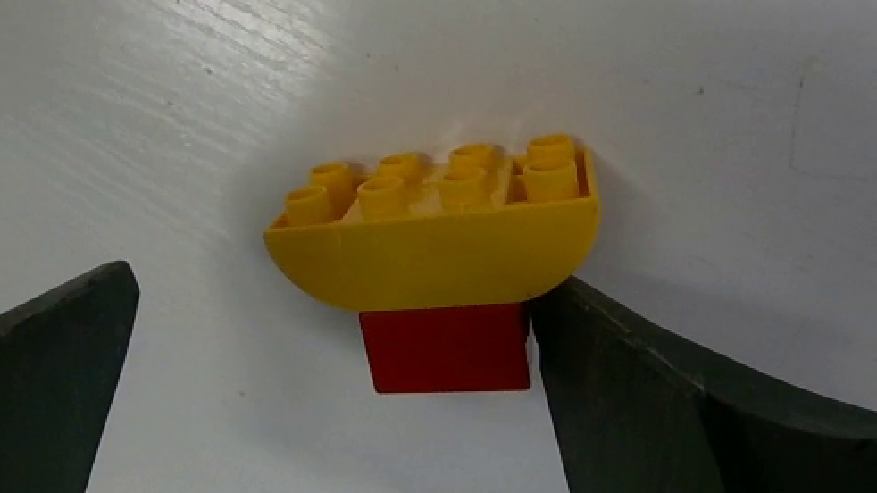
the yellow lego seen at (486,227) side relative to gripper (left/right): right
